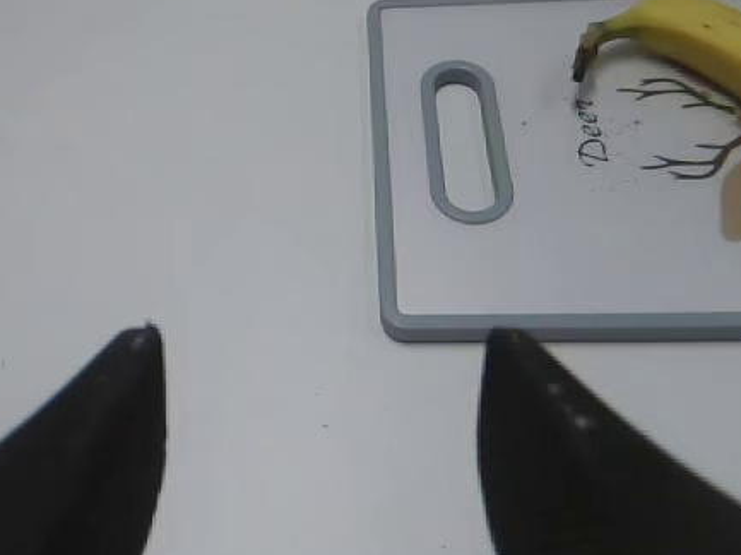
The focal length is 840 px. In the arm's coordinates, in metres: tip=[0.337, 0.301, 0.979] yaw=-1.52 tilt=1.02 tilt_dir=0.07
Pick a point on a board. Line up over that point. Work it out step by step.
Board: at (575, 278)
Going straight down, the gripper lands: below the image
Gap right in the image ≈ 0.111 m
Gap up in the image ≈ 0.148 m
Image right, in the arm's axes = (cos(yaw), sin(yaw)) = (cos(-1.52), sin(-1.52)) = (0.051, -0.999)
Image up, in the arm's axes = (-sin(yaw), cos(yaw)) = (0.999, 0.051)
Move = gap right · image right + gap up · image up = 0.111 · (0.051, -0.999) + 0.148 · (0.999, 0.051) = (0.154, -0.103) m
Target = tip + move = (0.337, 0.301) + (0.154, -0.103) = (0.491, 0.198) m
Length of the move = √(0.154² + (-0.103)²) = 0.185 m
Lined up before moving (within 0.02 m)? 0.185 ≥ 0.02, so no
